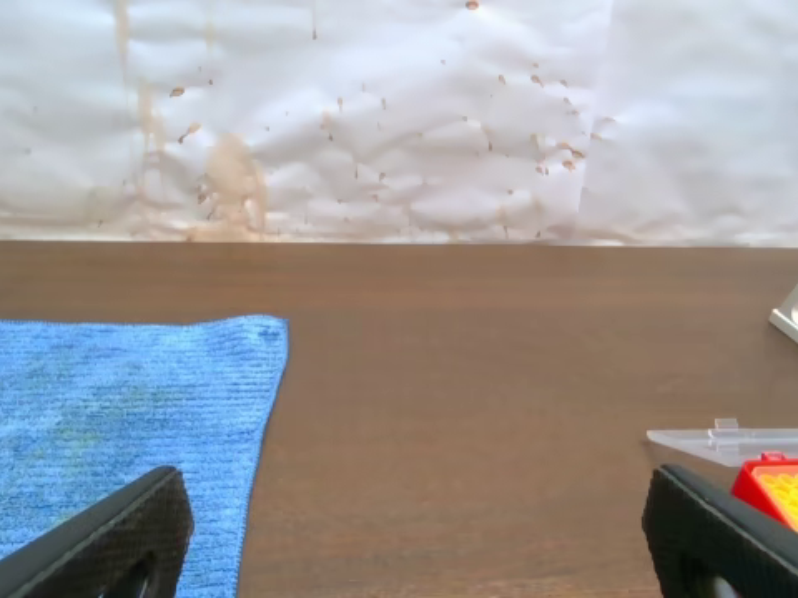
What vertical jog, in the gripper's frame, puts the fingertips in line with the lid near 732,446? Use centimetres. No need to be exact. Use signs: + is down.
+17
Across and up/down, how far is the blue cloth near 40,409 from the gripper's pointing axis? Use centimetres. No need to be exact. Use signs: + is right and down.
[-25, +15]
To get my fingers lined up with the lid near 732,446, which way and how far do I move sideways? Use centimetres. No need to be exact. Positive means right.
+20
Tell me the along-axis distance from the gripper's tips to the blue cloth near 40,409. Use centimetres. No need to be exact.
20
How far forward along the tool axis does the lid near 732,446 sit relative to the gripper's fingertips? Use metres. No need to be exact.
0.21
